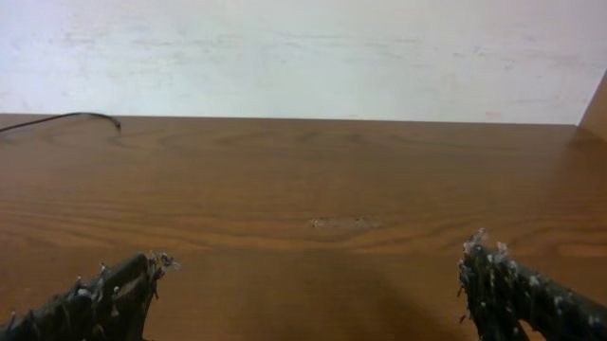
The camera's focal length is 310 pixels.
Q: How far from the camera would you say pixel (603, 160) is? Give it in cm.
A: Roughly 49.4 cm from the viewpoint.
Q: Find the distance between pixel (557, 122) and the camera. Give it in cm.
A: Depth: 61.1 cm.
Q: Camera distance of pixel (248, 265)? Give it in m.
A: The depth is 0.304 m.
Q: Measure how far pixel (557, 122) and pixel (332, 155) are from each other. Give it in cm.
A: The distance is about 48.5 cm.
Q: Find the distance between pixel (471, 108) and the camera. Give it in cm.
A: About 59.8 cm.
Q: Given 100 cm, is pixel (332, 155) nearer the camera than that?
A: Yes.
